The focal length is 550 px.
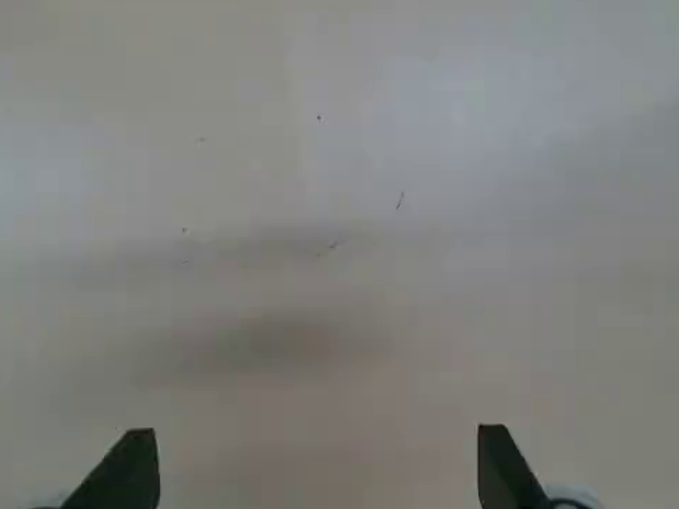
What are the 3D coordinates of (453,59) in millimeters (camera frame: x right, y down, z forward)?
(96, -164, 447)

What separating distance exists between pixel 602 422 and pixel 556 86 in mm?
300

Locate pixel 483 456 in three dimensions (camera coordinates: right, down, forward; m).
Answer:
(0.036, 0.051, 0.137)

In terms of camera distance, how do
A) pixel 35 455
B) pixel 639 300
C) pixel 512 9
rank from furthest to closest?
pixel 35 455, pixel 639 300, pixel 512 9

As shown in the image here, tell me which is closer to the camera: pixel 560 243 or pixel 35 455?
pixel 560 243

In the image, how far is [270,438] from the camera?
50.6cm

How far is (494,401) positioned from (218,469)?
10.34 inches

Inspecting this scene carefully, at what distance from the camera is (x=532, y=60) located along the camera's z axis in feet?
1.455

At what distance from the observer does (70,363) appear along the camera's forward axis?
0.507 m

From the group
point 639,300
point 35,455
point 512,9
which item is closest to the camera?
point 512,9

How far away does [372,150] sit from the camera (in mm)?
463

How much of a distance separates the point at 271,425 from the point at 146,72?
333 millimetres

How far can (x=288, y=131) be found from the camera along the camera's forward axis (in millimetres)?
465

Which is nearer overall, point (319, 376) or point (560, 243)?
point (560, 243)

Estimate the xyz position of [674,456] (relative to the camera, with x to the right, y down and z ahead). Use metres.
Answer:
(0.302, 0.183, 0.485)

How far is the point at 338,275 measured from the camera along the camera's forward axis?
48.0 centimetres

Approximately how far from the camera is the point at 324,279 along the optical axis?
48.2 centimetres

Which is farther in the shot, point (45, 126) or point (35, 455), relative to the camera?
point (35, 455)

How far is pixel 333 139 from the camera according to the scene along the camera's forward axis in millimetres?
463

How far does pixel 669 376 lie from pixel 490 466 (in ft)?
1.440

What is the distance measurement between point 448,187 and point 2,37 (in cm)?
40.6

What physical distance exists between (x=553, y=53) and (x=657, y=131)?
0.109m

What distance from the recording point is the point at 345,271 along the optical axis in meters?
0.479
